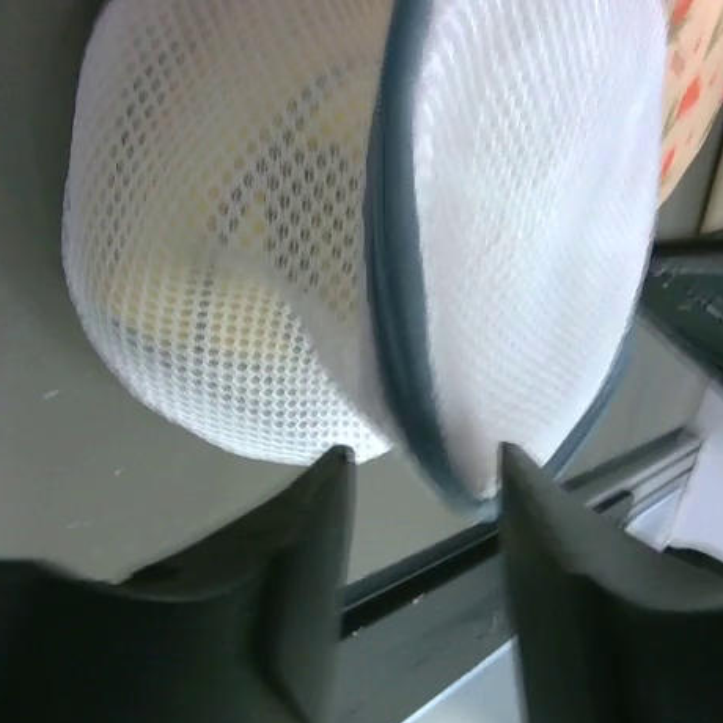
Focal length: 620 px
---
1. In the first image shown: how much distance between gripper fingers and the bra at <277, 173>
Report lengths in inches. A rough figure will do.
around 3 inches
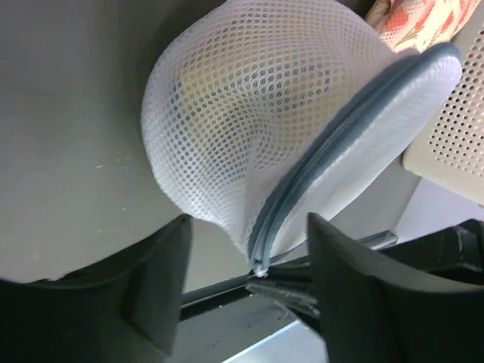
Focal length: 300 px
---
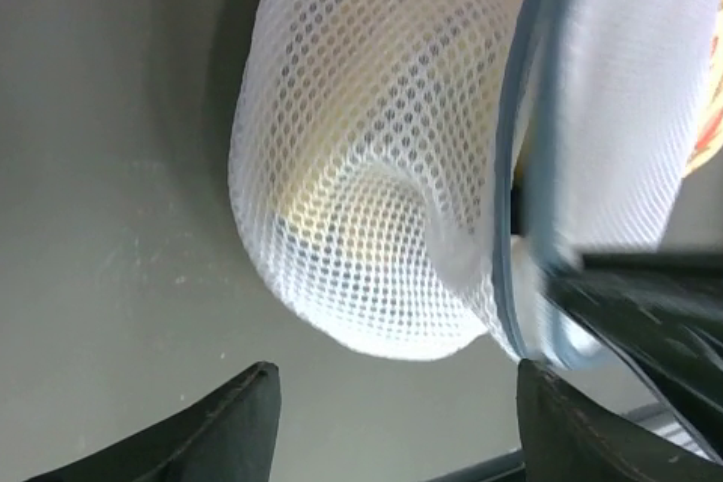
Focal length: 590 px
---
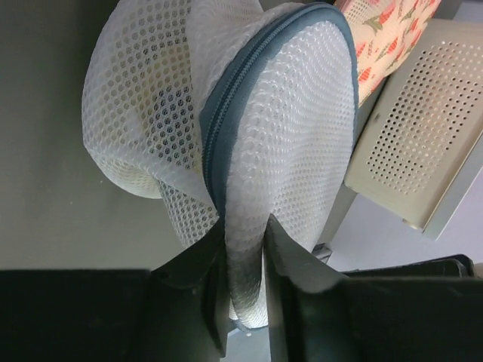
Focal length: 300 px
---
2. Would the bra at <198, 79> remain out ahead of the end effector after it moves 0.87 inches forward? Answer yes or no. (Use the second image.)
yes
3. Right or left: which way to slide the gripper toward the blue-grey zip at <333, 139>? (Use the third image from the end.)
right
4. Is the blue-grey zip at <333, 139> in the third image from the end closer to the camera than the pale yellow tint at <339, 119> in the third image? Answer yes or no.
yes
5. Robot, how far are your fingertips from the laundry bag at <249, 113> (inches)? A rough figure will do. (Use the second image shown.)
around 2 inches
